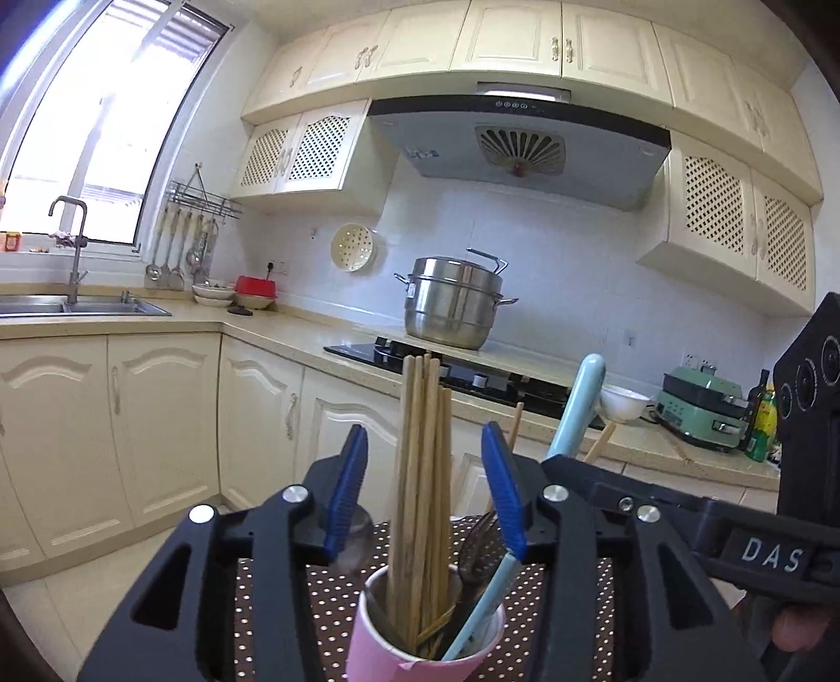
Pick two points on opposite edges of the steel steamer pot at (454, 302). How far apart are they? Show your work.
Real size ≈ 28.4 cm
Edge pixels: (404, 313), (500, 293)
Size in pixels = sqrt((500 - 404)^2 + (313 - 293)^2) = 98 px
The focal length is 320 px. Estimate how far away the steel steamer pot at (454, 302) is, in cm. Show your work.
Distance from the camera = focal length * real size / size in pixels = 320 * 28.4 / 98 = 92.7 cm
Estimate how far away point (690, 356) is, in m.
0.908
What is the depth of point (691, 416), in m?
0.611
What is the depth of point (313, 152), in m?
1.083
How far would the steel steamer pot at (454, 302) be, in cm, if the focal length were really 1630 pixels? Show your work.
Distance from the camera = focal length * real size / size in pixels = 1630 * 28.4 / 98 = 472.4 cm
